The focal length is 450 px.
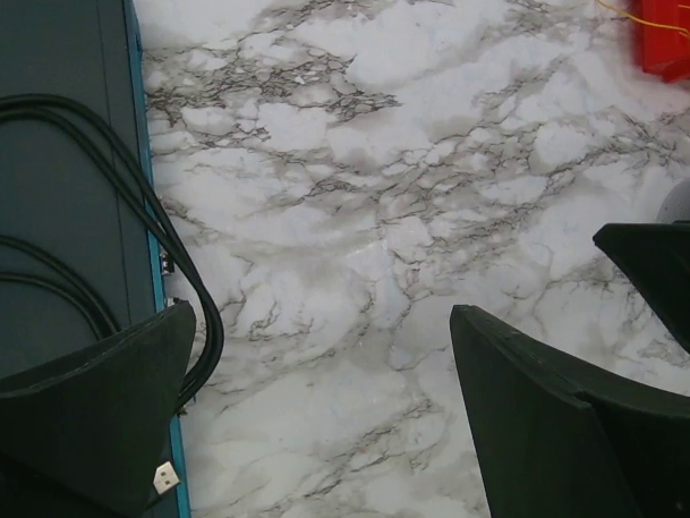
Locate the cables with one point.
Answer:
(642, 20)

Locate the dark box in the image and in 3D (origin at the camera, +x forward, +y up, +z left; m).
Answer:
(47, 132), at (0.274, 0.079, 0.186)

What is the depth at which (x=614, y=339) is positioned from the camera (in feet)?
1.433

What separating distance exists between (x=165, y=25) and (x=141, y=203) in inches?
6.26

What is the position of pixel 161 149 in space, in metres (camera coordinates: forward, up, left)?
(0.334, 0.083, 0.139)

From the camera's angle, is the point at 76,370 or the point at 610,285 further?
the point at 610,285

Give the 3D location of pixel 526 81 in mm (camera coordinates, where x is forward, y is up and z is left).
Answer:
(438, 176, -179)

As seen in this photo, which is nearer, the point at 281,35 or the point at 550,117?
the point at 281,35

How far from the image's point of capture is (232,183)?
34.7 centimetres

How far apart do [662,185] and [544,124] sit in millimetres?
159

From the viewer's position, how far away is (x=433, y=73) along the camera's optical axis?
0.409 m

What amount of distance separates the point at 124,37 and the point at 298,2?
0.507ft

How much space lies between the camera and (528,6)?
0.448m

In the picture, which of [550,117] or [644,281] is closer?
[644,281]

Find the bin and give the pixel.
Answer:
(669, 34)

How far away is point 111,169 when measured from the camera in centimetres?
27.8

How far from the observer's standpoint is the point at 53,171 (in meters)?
0.273

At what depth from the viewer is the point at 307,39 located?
377 mm

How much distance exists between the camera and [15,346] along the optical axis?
0.846ft

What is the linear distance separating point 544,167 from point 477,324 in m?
0.365
